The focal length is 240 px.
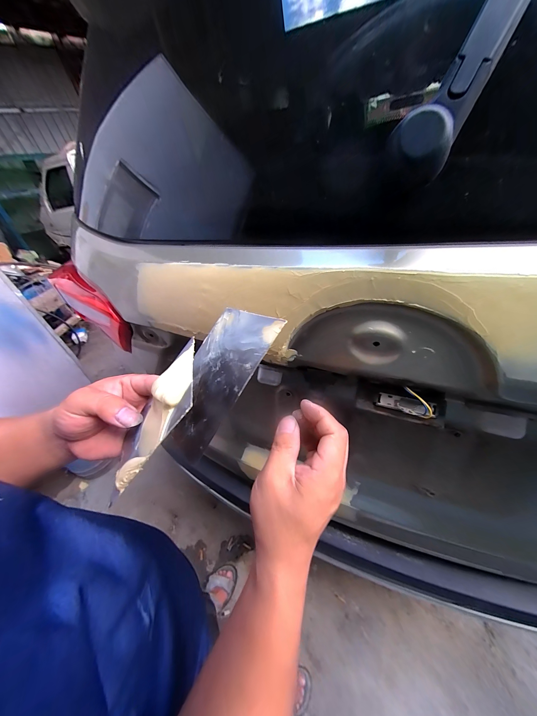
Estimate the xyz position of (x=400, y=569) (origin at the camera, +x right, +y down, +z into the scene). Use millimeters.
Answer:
(263, 423, 477)

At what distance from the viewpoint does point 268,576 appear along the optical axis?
0.176 metres

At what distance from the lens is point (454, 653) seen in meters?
0.830

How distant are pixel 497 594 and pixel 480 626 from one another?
808 mm

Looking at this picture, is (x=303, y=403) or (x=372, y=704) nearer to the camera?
(x=303, y=403)

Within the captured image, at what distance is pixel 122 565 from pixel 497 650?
1.355 meters

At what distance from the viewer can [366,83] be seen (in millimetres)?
542

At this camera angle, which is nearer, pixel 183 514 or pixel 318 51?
pixel 318 51

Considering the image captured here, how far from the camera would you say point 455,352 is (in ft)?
0.694

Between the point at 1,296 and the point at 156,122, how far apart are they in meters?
1.111

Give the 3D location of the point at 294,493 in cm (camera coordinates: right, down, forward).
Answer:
(2.0, 10.4, 18.3)

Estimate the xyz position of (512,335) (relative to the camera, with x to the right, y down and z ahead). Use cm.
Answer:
(19.1, -1.7, 18.7)

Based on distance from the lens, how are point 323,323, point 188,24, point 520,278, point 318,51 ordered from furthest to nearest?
point 318,51
point 188,24
point 323,323
point 520,278

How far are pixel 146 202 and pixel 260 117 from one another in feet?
1.707

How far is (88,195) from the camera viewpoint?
936mm

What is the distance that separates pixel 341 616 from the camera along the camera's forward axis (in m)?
0.916

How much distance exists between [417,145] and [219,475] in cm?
68.5

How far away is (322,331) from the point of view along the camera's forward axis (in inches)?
10.20

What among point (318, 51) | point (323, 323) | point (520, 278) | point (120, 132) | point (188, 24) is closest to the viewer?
point (520, 278)

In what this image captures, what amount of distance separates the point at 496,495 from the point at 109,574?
0.471m

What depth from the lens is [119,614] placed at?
218 millimetres

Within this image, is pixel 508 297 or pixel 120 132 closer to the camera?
pixel 508 297

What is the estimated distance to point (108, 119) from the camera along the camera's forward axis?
692 mm
